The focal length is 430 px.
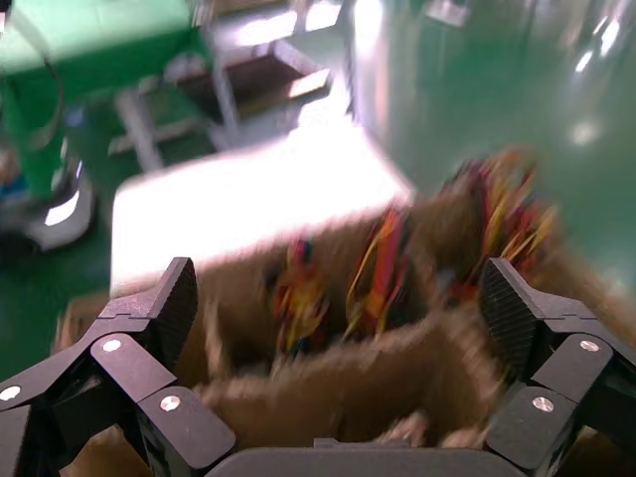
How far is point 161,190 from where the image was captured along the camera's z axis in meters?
0.975

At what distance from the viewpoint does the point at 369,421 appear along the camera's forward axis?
0.385 metres

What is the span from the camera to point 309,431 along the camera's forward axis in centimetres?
37.1

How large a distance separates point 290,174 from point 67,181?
1.323 m

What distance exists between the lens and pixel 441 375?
1.167 feet

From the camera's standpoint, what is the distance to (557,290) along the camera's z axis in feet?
1.074

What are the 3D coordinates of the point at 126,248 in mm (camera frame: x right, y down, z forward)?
(-377, 20, 843)

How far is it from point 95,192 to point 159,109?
84.4 cm

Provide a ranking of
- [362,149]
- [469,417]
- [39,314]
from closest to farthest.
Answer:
[469,417], [362,149], [39,314]

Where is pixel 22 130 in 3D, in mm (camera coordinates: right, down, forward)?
(-841, -307, 1207)

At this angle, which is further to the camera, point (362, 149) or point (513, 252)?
point (362, 149)

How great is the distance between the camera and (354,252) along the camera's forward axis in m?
0.395

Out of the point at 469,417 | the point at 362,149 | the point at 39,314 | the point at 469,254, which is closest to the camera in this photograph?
the point at 469,417

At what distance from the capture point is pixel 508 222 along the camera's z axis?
14.60 inches

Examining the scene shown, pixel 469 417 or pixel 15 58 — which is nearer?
pixel 469 417

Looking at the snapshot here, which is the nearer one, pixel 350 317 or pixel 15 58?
pixel 350 317

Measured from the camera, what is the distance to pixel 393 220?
37.4cm

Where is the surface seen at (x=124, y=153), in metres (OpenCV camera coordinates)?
(-1.132, -0.497, 2.508)

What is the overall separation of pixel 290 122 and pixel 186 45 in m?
0.568

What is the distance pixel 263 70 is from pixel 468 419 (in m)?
1.877

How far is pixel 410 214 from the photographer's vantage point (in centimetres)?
40.2

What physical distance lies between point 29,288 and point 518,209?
1967mm

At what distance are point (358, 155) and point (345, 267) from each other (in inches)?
24.91
